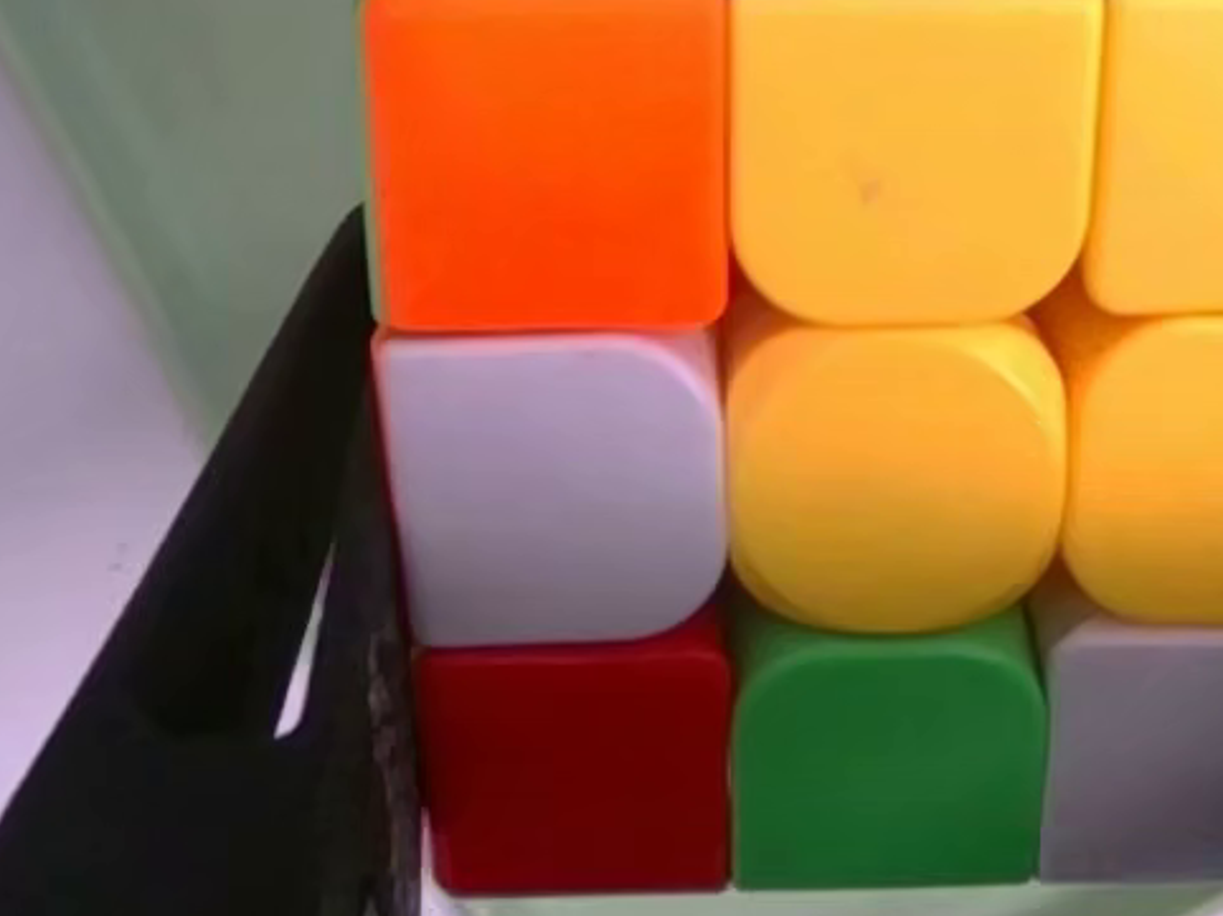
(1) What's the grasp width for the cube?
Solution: 2.1 cm.
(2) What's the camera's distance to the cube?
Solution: 9.9 cm.
